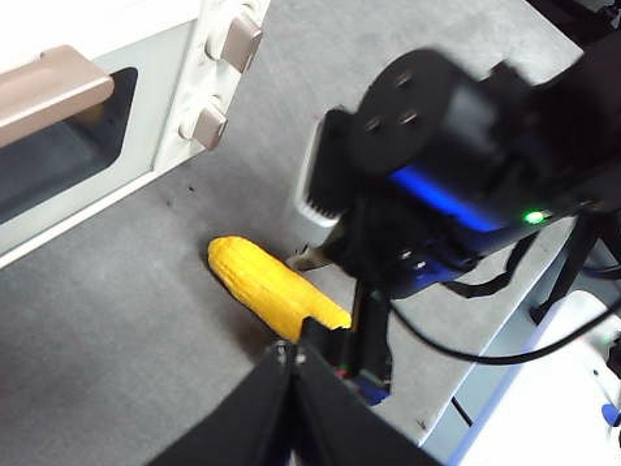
oven (x, y):
(61, 98)
pixel (160, 397) observed depth (inches):
14.8
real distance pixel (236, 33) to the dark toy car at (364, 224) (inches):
Not in frame
pixel (138, 454) vs pixel (146, 59) closest:
pixel (146, 59)
